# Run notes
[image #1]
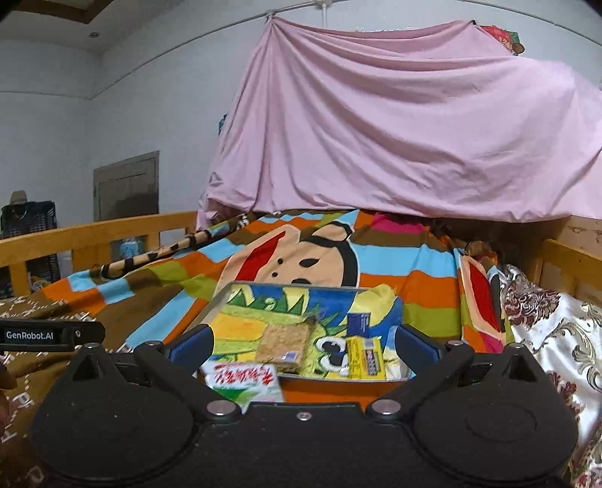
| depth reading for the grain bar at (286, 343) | 41 centimeters |
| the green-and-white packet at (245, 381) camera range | 30 centimeters |
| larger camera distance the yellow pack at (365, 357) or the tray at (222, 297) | the tray |
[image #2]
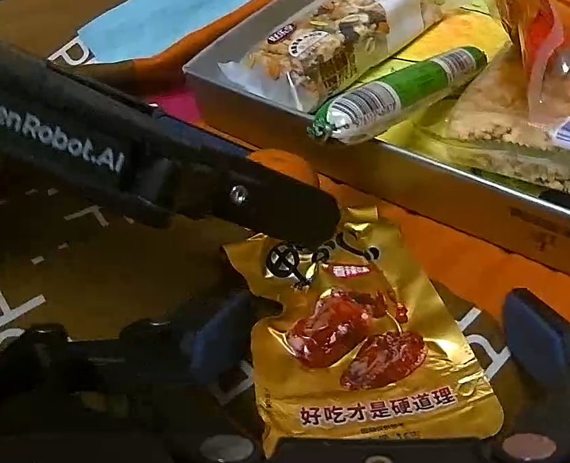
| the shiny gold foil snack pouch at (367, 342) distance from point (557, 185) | 9 centimeters |
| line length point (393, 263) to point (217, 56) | 15 centimeters |
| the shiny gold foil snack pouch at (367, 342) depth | 14 centimeters |
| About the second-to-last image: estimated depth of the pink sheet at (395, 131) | 71 centimeters |
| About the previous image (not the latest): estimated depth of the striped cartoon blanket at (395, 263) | 61 centimeters |
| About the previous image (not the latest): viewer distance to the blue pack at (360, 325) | 48 centimeters |
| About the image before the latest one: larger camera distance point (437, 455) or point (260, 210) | point (260, 210) |
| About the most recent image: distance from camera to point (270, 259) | 17 centimeters |
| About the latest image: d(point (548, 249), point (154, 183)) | 12 centimeters |
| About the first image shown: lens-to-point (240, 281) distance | 60 centimeters |
